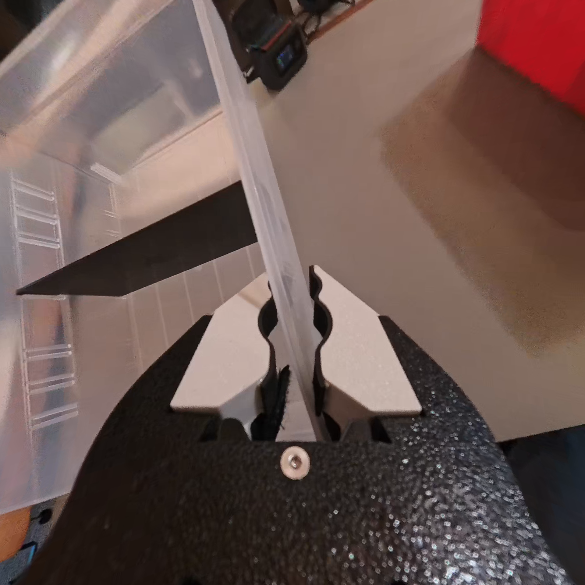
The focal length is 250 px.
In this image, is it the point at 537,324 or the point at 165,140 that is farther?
the point at 165,140

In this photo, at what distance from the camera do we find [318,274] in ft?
0.40

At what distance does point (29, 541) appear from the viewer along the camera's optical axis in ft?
1.44

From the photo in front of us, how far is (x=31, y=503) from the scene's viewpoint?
166 mm

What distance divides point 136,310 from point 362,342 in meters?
0.25

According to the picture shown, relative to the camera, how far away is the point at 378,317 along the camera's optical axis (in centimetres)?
9.4

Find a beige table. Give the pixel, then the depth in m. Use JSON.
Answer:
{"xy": [348, 158], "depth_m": 0.307}

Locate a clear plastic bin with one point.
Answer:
(126, 95)

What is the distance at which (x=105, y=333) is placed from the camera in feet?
0.74

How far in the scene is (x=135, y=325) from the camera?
0.25 m

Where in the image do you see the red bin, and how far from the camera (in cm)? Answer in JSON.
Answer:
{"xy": [538, 47], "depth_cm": 22.4}

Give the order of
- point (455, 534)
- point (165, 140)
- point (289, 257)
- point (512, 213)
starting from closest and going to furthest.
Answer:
point (455, 534) → point (289, 257) → point (512, 213) → point (165, 140)

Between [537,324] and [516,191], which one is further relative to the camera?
[516,191]

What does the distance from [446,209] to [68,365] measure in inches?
14.42

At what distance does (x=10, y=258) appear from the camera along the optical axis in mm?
181

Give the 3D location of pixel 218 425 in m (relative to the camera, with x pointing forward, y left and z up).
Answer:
(0.062, 0.019, -0.034)

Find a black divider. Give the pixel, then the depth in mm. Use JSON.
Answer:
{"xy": [152, 253], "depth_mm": 184}

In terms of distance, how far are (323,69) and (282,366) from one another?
0.44 m

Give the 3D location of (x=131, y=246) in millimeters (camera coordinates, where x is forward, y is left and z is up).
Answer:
(169, 111, 31)

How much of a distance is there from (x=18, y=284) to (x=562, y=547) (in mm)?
459

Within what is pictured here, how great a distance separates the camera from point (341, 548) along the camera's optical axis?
40mm
